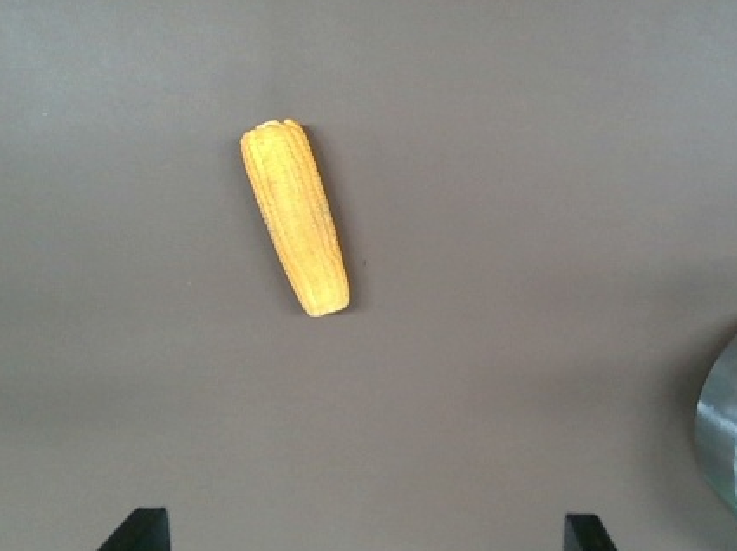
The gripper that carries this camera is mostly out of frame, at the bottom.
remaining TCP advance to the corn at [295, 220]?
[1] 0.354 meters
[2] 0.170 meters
1
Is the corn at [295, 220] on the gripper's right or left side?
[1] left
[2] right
1
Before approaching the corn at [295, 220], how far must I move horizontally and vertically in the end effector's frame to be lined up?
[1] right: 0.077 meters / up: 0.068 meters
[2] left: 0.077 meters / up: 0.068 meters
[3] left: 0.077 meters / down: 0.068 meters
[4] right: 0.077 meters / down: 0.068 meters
2
